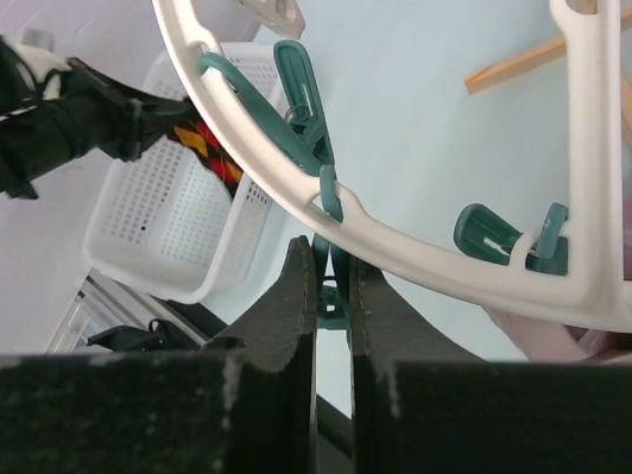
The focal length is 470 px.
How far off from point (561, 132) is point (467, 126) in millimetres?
109

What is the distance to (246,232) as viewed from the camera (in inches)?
25.38

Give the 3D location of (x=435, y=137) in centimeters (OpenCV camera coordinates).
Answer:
(15.2, -12.9, 61.8)

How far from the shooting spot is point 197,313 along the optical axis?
693 millimetres

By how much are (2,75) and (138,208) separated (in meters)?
0.338

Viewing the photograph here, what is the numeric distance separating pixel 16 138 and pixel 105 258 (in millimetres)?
305

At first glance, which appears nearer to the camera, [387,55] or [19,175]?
[19,175]

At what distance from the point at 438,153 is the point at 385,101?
0.402ft

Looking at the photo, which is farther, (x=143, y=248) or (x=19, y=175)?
(x=143, y=248)

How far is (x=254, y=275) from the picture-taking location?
0.675 metres

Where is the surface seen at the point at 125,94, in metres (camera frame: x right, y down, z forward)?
(-0.197, -0.148, 0.510)

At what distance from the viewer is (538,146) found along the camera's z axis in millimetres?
549

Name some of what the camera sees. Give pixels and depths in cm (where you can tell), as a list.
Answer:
- teal clip (333,299)
- sock (206,149): 63.0 cm
- ring (425,256)

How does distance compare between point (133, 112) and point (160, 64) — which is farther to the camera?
point (160, 64)

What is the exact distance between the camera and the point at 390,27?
0.715m

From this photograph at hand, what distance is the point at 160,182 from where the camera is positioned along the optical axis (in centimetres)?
75.3

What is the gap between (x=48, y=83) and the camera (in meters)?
0.472

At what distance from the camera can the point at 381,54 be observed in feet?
2.318
